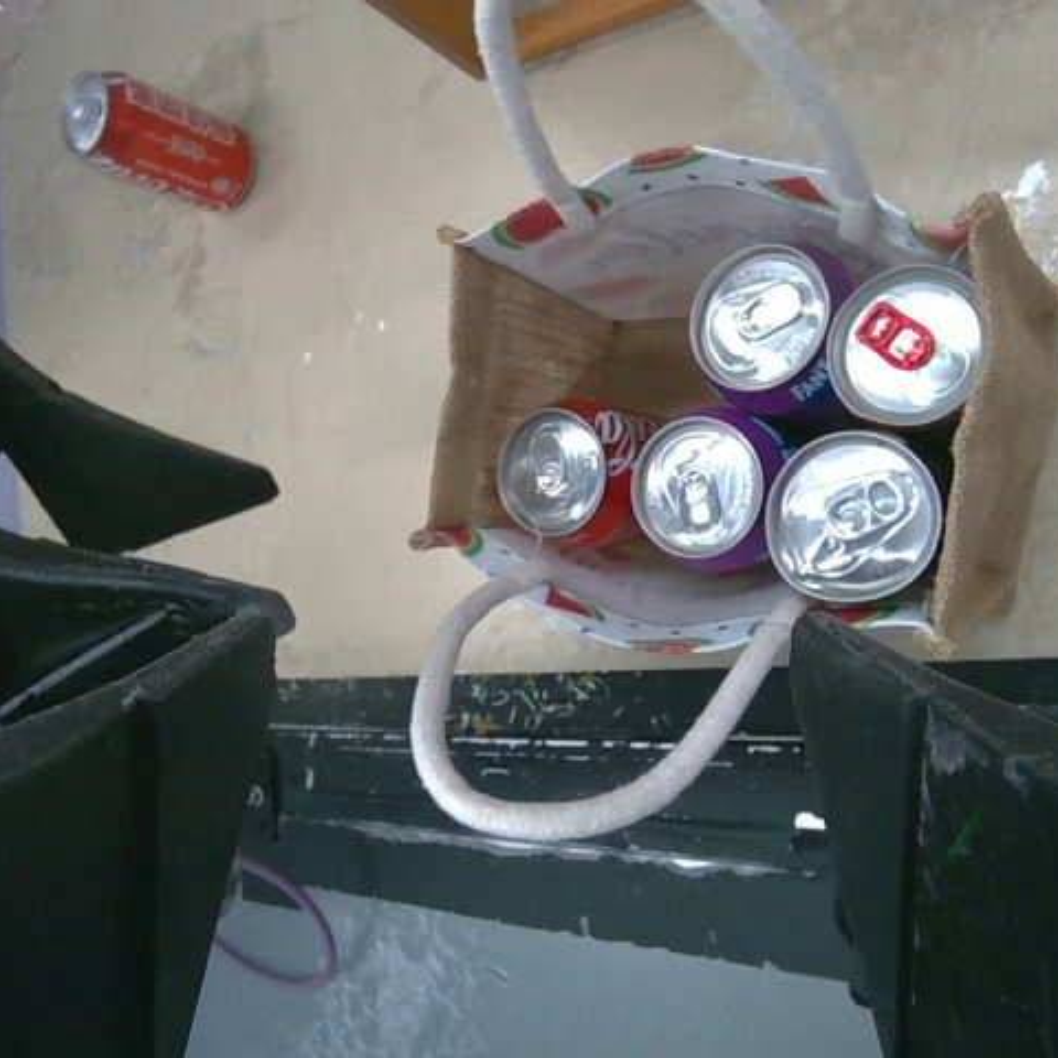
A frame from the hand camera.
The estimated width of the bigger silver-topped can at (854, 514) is 53mm.
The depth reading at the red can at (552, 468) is 365mm.
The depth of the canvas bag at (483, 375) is 374mm.
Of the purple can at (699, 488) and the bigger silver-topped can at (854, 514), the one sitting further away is the purple can.
